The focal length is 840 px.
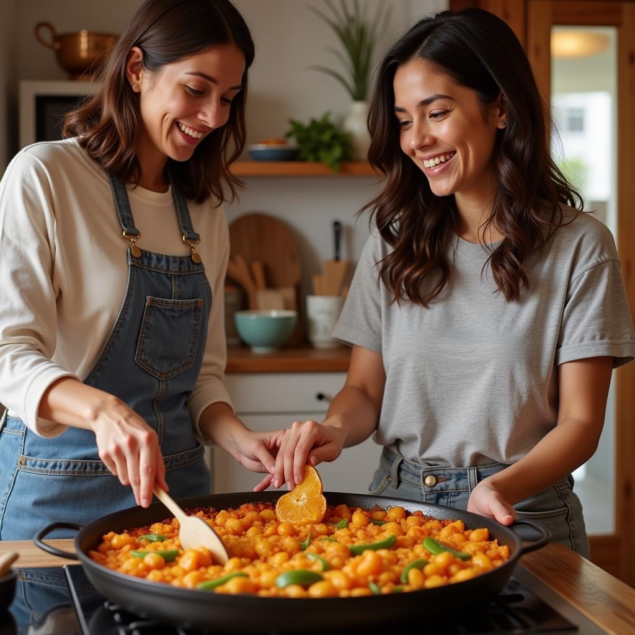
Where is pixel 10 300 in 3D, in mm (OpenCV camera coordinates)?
(-515, -29, 1405)

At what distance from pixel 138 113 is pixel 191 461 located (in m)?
0.70

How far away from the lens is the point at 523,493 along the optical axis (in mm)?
1435

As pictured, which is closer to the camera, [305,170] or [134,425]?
[134,425]

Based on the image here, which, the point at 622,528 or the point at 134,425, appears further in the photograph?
the point at 622,528

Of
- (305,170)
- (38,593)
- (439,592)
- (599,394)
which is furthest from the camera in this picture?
(305,170)

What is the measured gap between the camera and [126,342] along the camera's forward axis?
1.57 metres

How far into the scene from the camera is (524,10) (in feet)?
10.8

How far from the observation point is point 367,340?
1.77m

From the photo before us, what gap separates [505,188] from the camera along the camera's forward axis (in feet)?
5.38

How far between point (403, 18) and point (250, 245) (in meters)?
1.14

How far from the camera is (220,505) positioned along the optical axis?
136cm

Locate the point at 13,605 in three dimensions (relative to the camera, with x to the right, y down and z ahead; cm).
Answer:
(-38, 36, 106)

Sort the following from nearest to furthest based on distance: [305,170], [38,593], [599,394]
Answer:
[38,593] < [599,394] < [305,170]

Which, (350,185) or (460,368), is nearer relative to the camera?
(460,368)

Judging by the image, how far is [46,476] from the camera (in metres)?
1.53

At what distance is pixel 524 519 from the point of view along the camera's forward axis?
1.18 m

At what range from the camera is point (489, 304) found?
5.34ft

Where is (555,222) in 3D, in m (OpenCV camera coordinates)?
(0.46, -0.18, 1.62)

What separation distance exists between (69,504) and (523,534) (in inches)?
32.6

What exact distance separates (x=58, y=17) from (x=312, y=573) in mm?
3018

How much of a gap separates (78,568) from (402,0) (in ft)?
9.64

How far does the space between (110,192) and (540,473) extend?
0.95 metres
